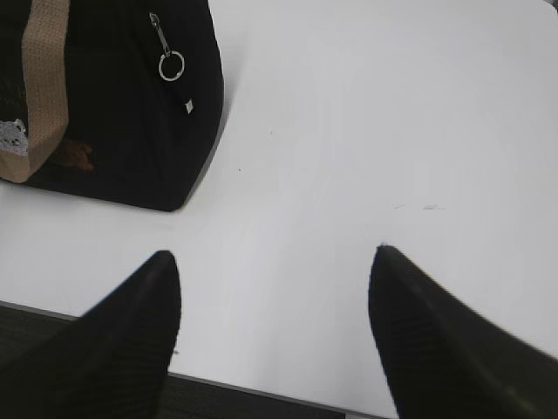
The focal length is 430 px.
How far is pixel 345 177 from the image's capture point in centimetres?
41.8

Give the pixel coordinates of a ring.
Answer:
[167,59]

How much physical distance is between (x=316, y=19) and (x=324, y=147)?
0.710ft

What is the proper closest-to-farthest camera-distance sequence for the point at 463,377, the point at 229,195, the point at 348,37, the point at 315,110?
the point at 463,377
the point at 229,195
the point at 315,110
the point at 348,37

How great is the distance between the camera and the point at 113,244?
370 mm

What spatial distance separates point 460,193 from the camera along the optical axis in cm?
41.1

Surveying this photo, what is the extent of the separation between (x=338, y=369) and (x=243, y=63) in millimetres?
353

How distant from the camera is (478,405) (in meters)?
0.06

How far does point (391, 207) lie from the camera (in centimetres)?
40.0

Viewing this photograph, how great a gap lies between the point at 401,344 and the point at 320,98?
406 mm

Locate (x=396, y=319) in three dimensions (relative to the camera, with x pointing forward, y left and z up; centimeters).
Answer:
(10.0, -2.7, -2.9)

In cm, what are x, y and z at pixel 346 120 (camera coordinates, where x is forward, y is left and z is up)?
(46.1, -7.1, 7.8)

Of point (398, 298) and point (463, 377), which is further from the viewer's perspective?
point (398, 298)

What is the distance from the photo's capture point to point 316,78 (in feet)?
1.63

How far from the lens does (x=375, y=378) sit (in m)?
0.32

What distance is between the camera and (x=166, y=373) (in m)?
0.11

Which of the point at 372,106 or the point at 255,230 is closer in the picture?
the point at 255,230

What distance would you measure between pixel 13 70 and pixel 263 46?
0.30 metres
